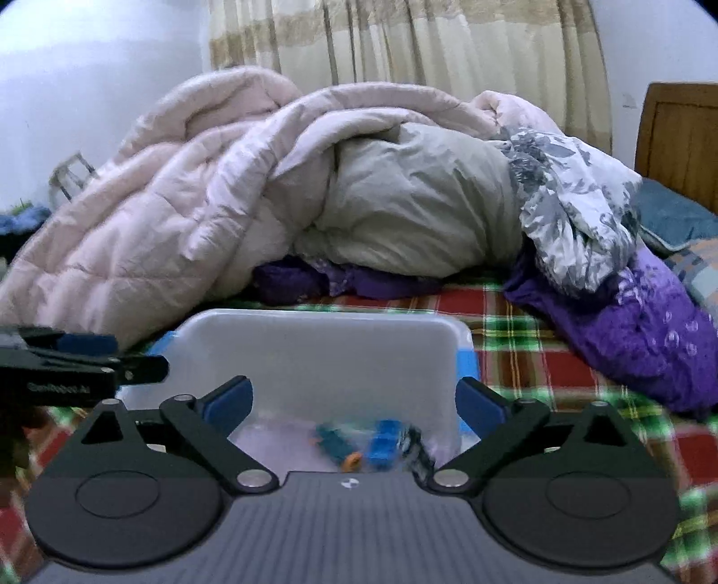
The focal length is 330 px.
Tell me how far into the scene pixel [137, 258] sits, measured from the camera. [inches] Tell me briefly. Its depth is about 18.2 inches.
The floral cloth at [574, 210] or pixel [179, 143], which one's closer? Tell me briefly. Closer: the floral cloth at [574, 210]
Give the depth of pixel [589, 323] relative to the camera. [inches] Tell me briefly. Somewhere near 15.0 inches.
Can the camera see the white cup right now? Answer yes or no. no
